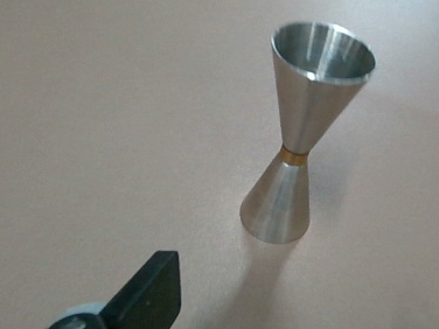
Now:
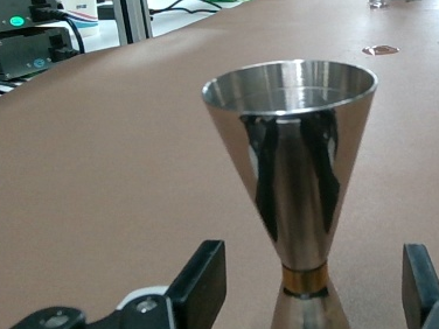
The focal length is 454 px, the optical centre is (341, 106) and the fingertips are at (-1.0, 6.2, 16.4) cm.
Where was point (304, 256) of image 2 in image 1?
[298, 145]
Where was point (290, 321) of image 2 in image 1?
[275, 176]
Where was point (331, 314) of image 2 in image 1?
[301, 180]
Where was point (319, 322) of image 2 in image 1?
[292, 183]
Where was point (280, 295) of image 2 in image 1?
[275, 160]
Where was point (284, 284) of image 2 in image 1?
[280, 155]
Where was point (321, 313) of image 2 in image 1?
[295, 178]
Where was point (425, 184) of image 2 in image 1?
[389, 107]
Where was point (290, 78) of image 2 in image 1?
[325, 44]
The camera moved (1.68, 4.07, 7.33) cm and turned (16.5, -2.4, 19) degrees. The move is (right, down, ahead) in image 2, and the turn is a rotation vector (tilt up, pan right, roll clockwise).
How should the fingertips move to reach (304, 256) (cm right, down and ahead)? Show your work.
Match in image 1: (298, 145)
Lens distortion: small
With the camera's turn undone = (298, 145) rotated by (-16.5, 2.4, -19) degrees = (353, 291)
Parallax in x = 353 - 304 = 49 px
Pixels from centre = 353 - 341 = 12 px
Depth = (focal length * move right - pixels from centre * move ahead) / parallax = (454 * 1.68 - 12 * 7.33) / 49 = (762.72 - 87.96) / 49 = 674.76 / 49 = 13.8 cm
Right of the camera = (x - centre x) * depth / focal length = (304 - 341) * 13.8 / 454 = -1.1 cm
Down from the camera = (y - centre y) * depth / focal length = (256 - 106) * 13.8 / 454 = 4.6 cm
Offset = (right, down, depth) - fingertips = (-1.1, 4.6, 13.8) - (-1.0, 6.2, 16.4) = (-0.1, -1.6, -2.6) cm
Would the fingertips close on that exact spot? no
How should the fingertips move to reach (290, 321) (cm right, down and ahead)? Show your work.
Match in image 1: (275, 176)
Lens distortion: small
With the camera's turn undone = (275, 176) rotated by (-16.5, 2.4, -19) degrees = (340, 334)
Parallax in x = 340 - 290 = 50 px
Pixels from centre = 340 - 341 = -1 px
Depth = (focal length * move right - pixels from centre * move ahead) / parallax = (454 * 1.68 - (-1) * 7.33) / 50 = (762.72 - (-7.33)) / 50 = 770.05 / 50 = 15.4 cm
Right of the camera = (x - centre x) * depth / focal length = (290 - 341) * 15.4 / 454 = -1.7 cm
Down from the camera = (y - centre y) * depth / focal length = (321 - 106) * 15.4 / 454 = 7.3 cm
Offset = (right, down, depth) - fingertips = (-1.7, 7.3, 15.4) - (-1.0, 6.2, 16.4) = (-0.7, 1.1, -1.0) cm
Would the fingertips close on that exact spot? maybe
